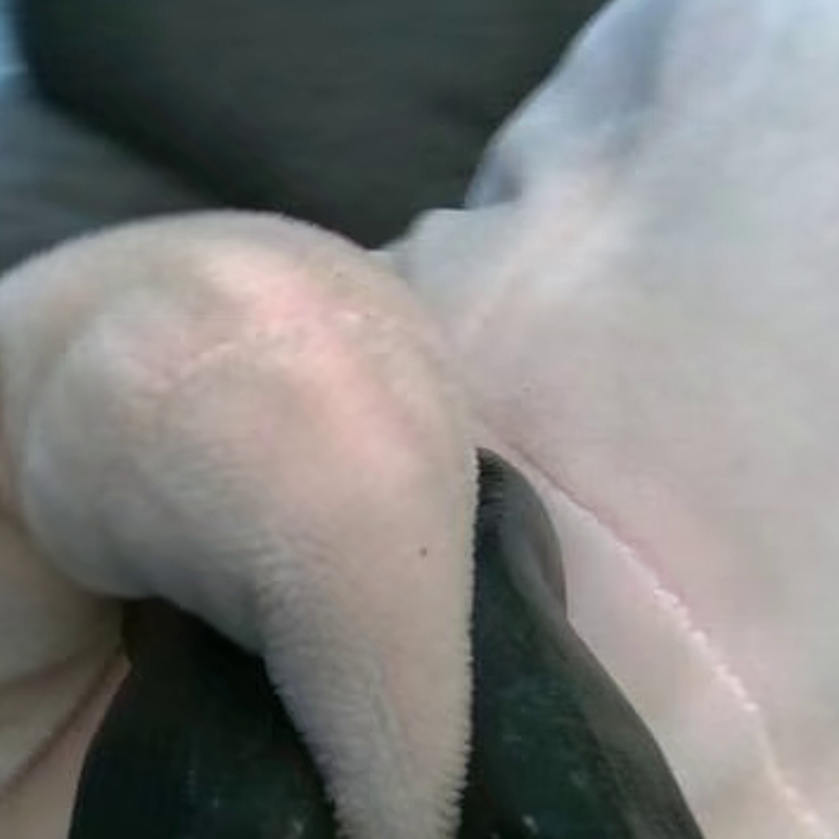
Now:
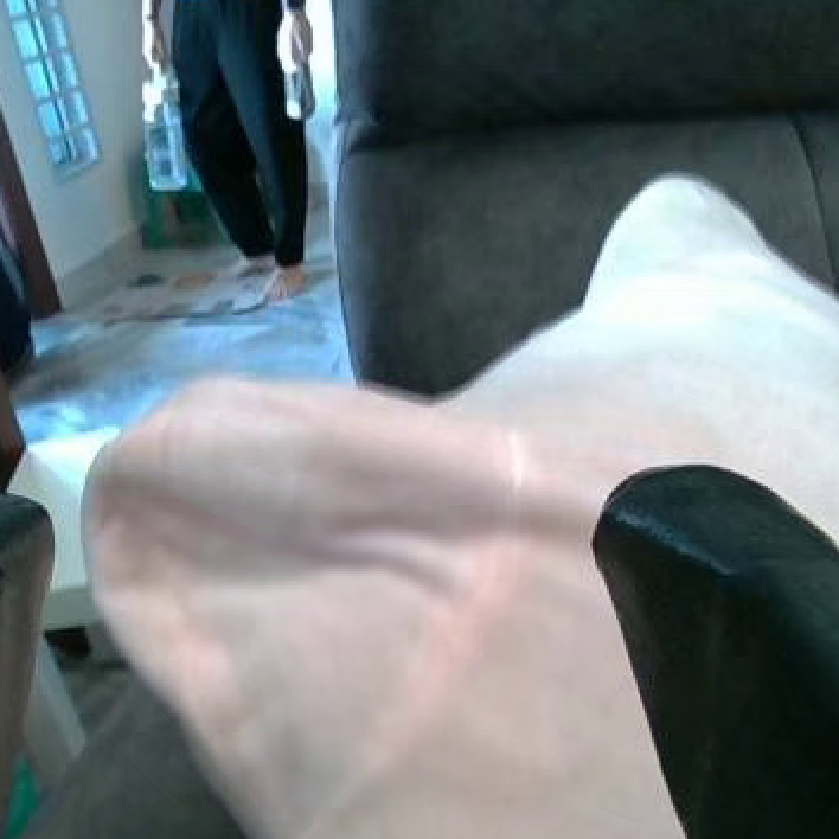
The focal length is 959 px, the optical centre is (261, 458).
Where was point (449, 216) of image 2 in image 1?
out of view
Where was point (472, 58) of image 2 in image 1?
out of view
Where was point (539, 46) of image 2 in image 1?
out of view
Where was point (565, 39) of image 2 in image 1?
out of view
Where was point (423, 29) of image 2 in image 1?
out of view
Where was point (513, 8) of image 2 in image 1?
out of view
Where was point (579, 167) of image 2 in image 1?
out of view
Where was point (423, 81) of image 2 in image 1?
out of view
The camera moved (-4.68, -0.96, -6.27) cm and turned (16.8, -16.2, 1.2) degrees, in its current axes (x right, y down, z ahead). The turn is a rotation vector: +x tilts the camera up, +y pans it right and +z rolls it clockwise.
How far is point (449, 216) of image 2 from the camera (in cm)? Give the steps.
Same point in image 1: out of view, so can't triangulate
Depth ≈ 58.9 cm
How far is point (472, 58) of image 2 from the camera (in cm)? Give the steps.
Same point in image 1: out of view, so can't triangulate
Depth ≈ 56.4 cm
